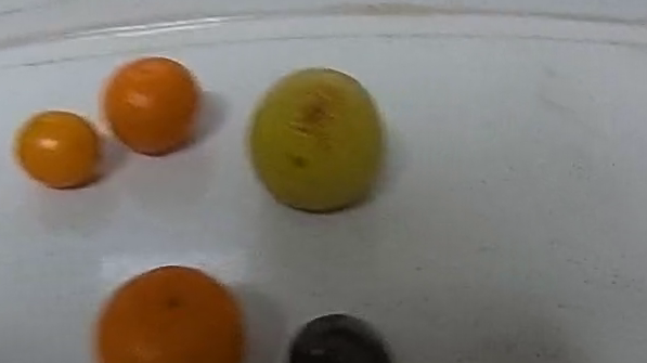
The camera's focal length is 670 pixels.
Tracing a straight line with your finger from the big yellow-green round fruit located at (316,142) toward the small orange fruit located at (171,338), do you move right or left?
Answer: Left
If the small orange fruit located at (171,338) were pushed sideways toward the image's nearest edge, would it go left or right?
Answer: Left
